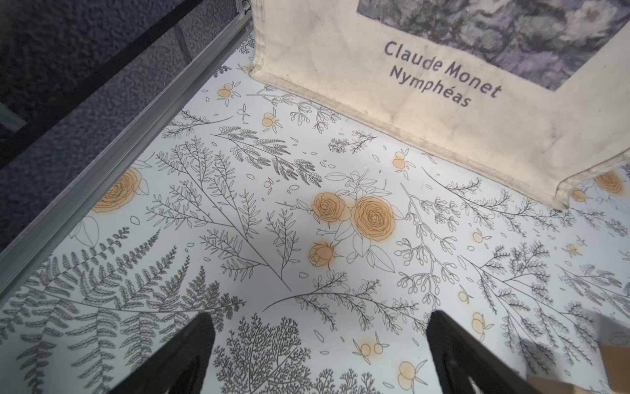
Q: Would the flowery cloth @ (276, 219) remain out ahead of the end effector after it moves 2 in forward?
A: Yes.
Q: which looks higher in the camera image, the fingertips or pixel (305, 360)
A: The fingertips.
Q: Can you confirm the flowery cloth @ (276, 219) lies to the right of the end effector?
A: No.
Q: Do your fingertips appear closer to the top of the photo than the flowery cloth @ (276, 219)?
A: No.
